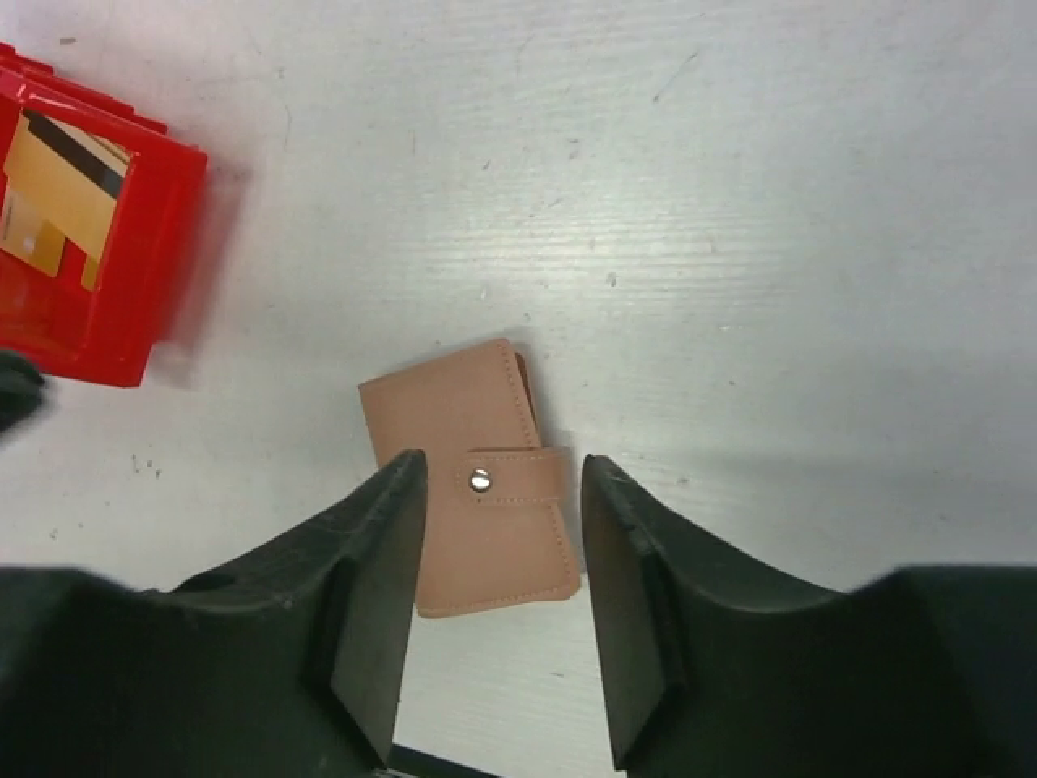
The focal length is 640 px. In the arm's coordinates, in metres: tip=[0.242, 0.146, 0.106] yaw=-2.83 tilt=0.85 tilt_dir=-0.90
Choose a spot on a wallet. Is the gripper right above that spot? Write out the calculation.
Wallet: pixel (498, 550)
Spot straight below the gripper: (609, 412)
Error right in the image ≈ -0.040 m
Error up in the image ≈ -0.055 m
Image right, in the arm's axes = (cos(yaw), sin(yaw)) = (cos(-2.83), sin(-2.83)) = (-0.952, -0.307)
Image up, in the arm's axes = (-sin(yaw), cos(yaw)) = (0.307, -0.952)
Move = error right × image right + error up × image up = -0.040 × (-0.952, -0.307) + (-0.055) × (0.307, -0.952) = (0.021, 0.065) m
New position = tip + move = (0.242, 0.146) + (0.021, 0.065) = (0.263, 0.211) m
Distance to move = √(0.021² + 0.065²) = 0.068 m
Lined up (within 0.02 m)? 0.068 ≥ 0.02, so no
